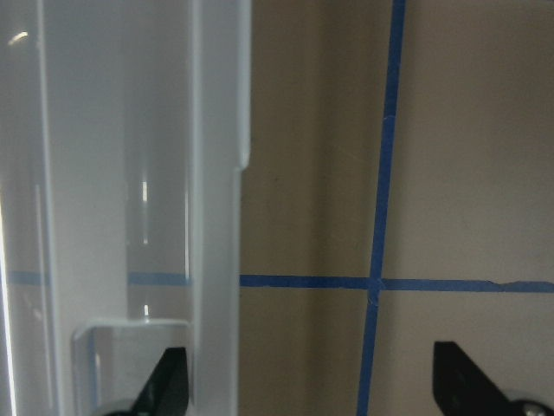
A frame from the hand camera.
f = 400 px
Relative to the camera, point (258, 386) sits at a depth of 34.1 cm.
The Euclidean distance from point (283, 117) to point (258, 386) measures 22.5 cm.
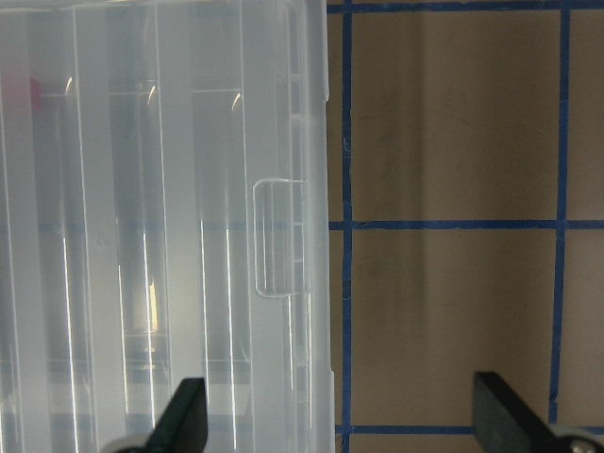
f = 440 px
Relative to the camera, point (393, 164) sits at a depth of 49.0 cm.
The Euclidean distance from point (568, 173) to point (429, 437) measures 34.1 cm.
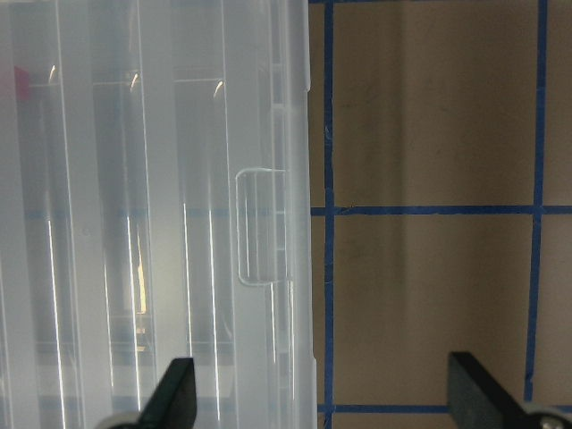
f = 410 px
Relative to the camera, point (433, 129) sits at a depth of 47.1 cm.
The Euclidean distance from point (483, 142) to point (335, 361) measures 30.9 cm.
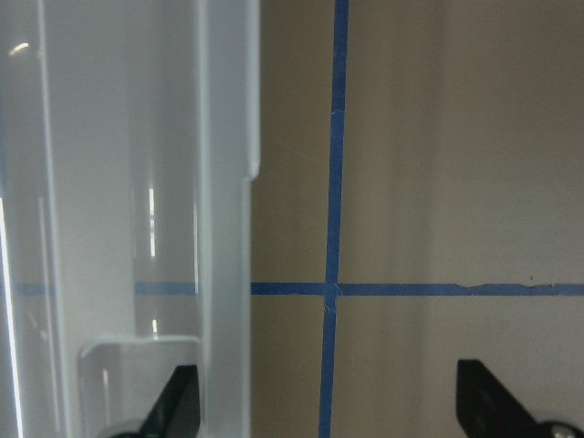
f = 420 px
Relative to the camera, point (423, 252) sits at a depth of 33.6 cm.
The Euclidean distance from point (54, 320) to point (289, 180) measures 20.8 cm.
